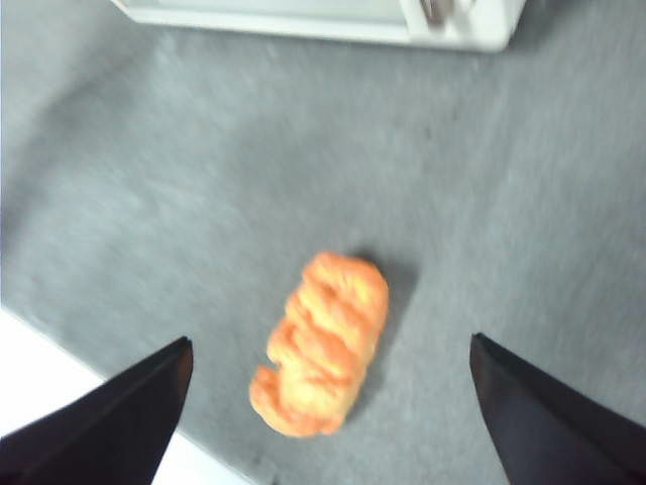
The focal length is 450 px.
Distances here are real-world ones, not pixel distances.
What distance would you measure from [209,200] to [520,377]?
313 mm

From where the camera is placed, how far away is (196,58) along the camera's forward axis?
0.43 meters

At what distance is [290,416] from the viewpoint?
9.99 inches

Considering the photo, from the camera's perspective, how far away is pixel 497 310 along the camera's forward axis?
0.860ft

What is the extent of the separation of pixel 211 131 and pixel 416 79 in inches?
6.98

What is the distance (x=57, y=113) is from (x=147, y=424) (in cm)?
49.4

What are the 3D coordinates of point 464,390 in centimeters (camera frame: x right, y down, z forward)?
(7.5, 8.4, 25.6)

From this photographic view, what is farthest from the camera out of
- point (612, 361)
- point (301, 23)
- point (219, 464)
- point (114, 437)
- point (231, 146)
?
point (231, 146)

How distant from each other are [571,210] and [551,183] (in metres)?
0.02

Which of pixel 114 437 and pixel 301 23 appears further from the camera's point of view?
pixel 301 23

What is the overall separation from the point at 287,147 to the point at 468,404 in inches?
8.80

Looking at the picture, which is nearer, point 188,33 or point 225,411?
point 225,411

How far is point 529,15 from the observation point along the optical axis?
1.024 feet

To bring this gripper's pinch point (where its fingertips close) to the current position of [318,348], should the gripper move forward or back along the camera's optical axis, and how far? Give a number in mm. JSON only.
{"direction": "forward", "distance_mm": 132}

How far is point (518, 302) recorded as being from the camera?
0.849 feet

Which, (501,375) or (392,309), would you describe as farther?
(392,309)

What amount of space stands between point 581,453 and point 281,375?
0.21m

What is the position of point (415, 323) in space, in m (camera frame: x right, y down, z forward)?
(0.051, 0.051, 0.278)

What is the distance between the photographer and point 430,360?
268 millimetres

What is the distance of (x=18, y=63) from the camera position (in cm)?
55.0

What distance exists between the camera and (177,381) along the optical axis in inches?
4.34

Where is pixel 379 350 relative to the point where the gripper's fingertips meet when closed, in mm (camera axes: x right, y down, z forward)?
(29, 38, 159)

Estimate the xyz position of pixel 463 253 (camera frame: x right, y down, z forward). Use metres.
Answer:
(0.081, 0.007, 0.279)

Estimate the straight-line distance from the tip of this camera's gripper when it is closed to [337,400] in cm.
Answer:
14.0

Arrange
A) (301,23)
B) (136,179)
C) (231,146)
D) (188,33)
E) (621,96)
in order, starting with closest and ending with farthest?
(621,96), (301,23), (231,146), (136,179), (188,33)

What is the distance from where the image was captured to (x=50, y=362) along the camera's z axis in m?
0.38

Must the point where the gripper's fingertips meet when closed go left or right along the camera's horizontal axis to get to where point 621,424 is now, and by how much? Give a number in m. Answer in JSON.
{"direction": "right", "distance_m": 0.048}
